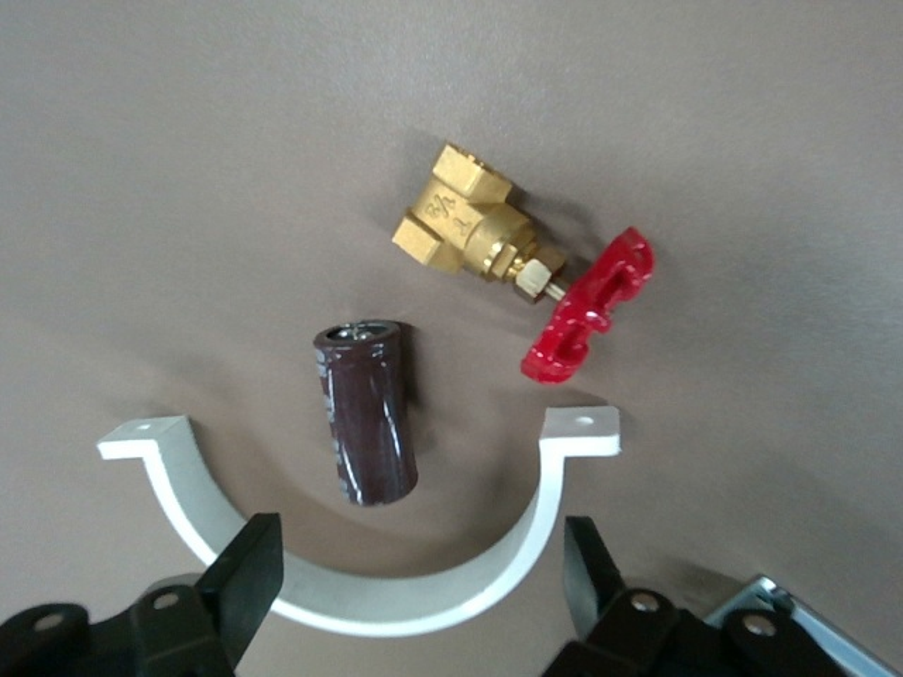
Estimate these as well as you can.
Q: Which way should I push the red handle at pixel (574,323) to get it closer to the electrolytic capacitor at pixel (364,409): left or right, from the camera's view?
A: left
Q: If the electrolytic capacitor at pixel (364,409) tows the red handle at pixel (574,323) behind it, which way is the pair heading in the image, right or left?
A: left
